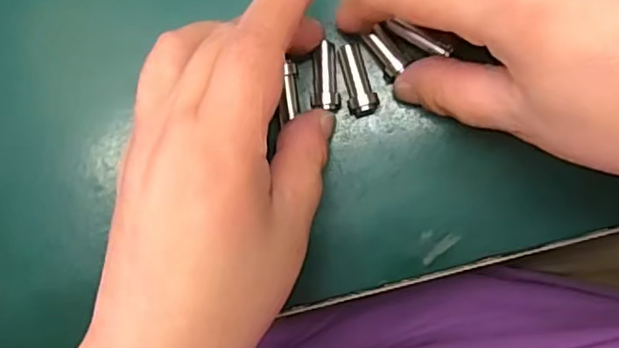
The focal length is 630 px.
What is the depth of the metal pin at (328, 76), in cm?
24.3
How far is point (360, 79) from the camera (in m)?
0.24
